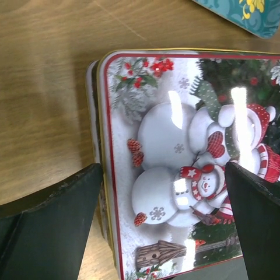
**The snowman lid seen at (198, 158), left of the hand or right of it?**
Right.

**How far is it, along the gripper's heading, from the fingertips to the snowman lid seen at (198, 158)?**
0.4 inches.

